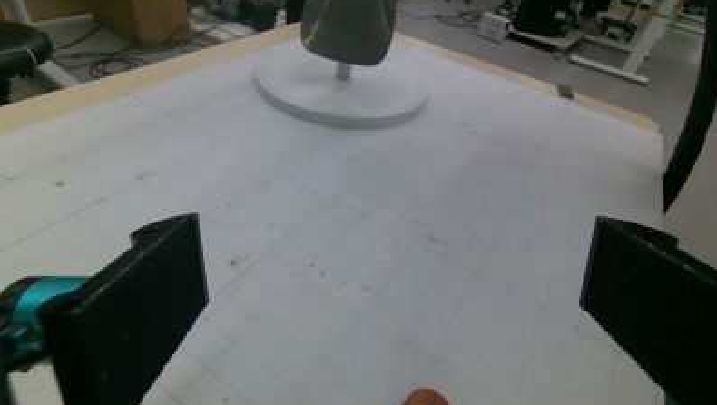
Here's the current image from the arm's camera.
Camera-to-point at [238, 33] range?
[1] 123.6 cm
[2] 221.8 cm
2
Depth estimate for the point at [469, 60], please.
[1] 66.3 cm
[2] 110.1 cm
1
What is the depth value of the point at [167, 255]?
[1] 2.1 cm
[2] 3.9 cm
[3] 1.1 cm
[4] 7.4 cm
4
In three-dimensional space, how far apart are the point at [429, 69] and the point at [238, 33]?
[1] 197.6 cm
[2] 322.2 cm
1
What depth does the camera see the point at [39, 22] at?
[1] 204.6 cm
[2] 1681.3 cm
[3] 412.9 cm
[4] 833.2 cm
1
what is distance of the point at [311, 220] to the camera
[1] 42.6 cm
[2] 20.9 cm
[3] 29.9 cm
3
Which one is farther, camera-wise: the point at [429, 69] or the point at [255, 371]?
[1] the point at [255, 371]
[2] the point at [429, 69]
2
